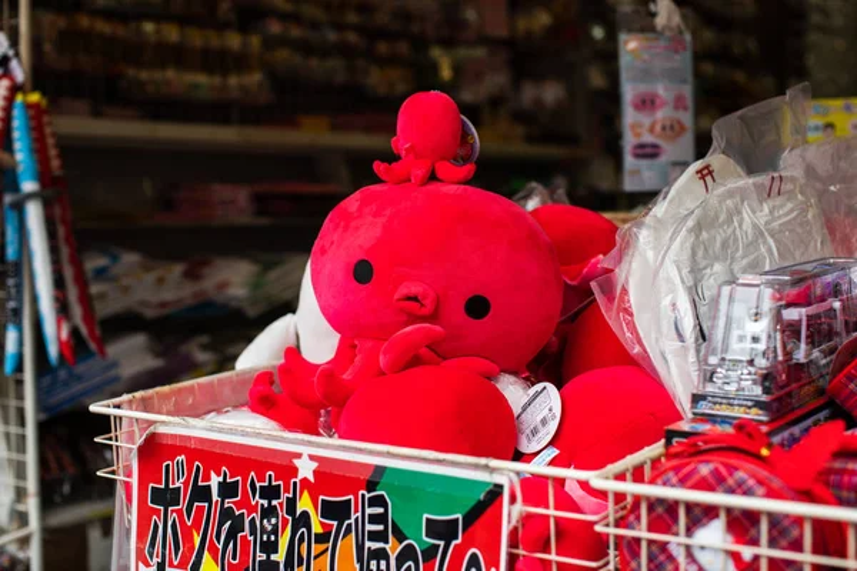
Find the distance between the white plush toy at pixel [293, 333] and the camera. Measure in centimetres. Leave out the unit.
146.3
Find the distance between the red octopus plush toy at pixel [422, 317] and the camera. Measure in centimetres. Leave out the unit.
114.8
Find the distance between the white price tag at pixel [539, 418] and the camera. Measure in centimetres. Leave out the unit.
113.7
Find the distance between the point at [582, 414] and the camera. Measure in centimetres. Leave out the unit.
111.6
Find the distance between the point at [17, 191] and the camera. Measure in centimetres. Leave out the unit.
202.3
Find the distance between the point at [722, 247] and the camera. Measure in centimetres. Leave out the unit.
113.6
